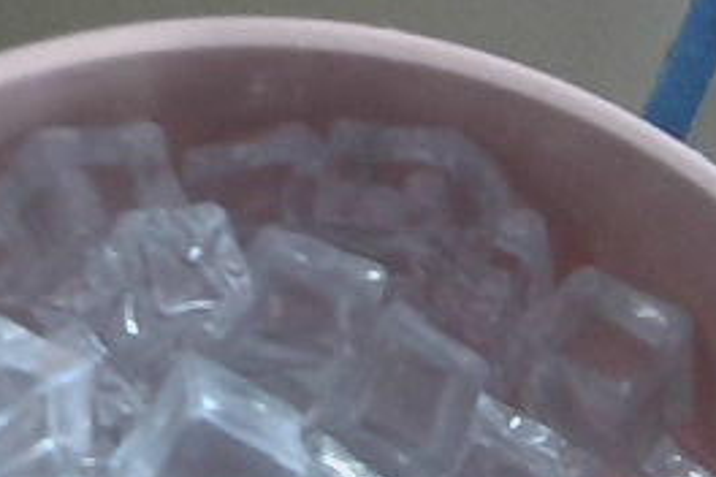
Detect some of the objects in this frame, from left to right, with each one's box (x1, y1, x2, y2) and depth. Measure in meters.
clear plastic ice cube: [79, 203, 252, 379], 0.197 m
clear plastic ice cube: [182, 122, 325, 239], 0.209 m
clear plastic ice cube: [220, 228, 385, 415], 0.201 m
clear plastic ice cube: [315, 119, 513, 263], 0.207 m
clear plastic ice cube: [518, 268, 692, 455], 0.209 m

